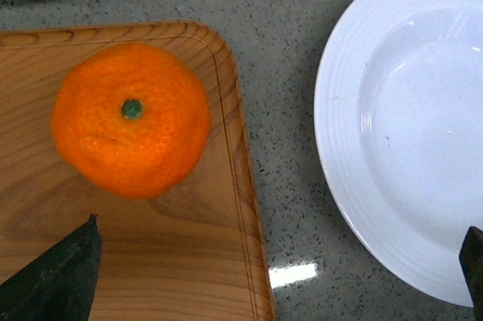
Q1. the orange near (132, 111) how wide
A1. The width across the orange near (132, 111) works out to 2.6 in.

